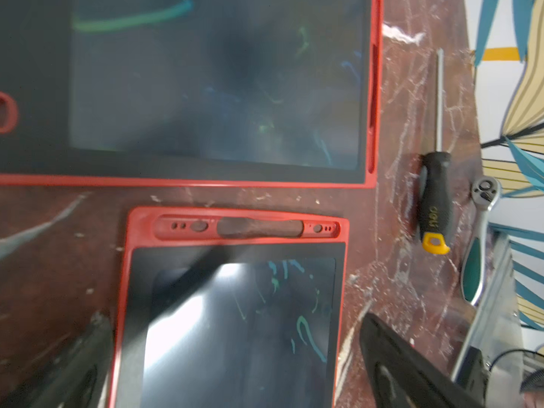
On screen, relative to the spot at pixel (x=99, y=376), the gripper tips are higher.
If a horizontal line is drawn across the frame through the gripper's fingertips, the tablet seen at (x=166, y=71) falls above it.
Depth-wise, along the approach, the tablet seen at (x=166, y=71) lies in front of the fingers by 5.0 cm.
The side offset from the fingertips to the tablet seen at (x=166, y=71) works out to 2.8 cm to the left.
